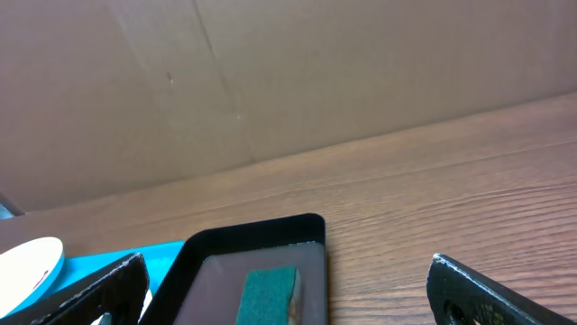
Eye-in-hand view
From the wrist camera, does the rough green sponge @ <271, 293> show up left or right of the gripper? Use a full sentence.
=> Compared with the jaws, the rough green sponge @ <271, 293> is off to the left.
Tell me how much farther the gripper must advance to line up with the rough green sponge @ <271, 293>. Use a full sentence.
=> For the fingertips to be even with the rough green sponge @ <271, 293>, the arm must advance 5.2 inches.
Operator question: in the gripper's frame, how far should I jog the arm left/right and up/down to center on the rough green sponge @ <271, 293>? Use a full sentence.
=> The sideways and vertical offset from the gripper's axis to the rough green sponge @ <271, 293> is 0.6 inches left and 6.4 inches down.
